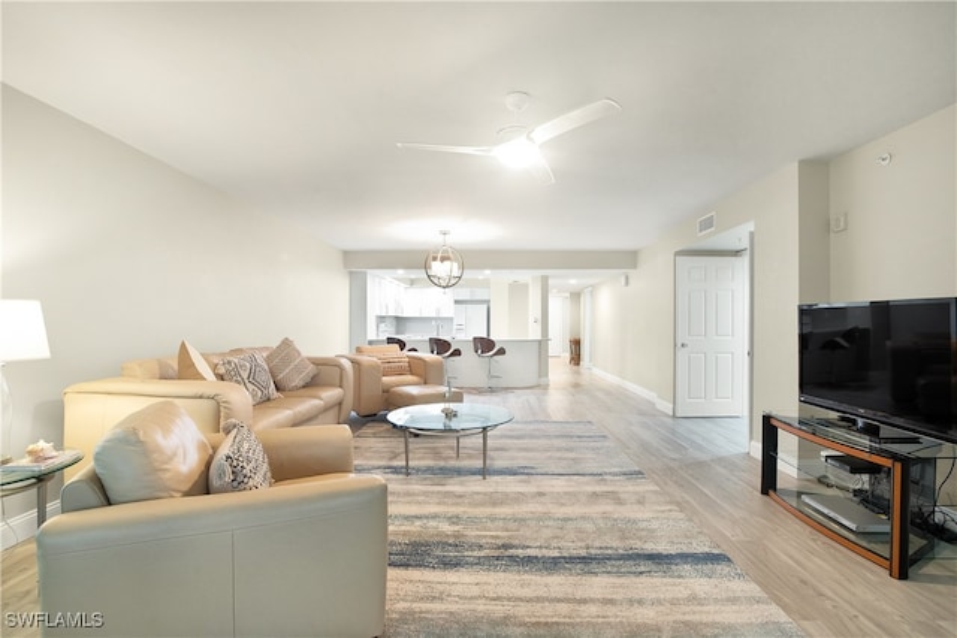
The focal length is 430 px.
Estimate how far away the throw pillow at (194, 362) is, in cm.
303.9
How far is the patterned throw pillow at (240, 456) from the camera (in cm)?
167.2
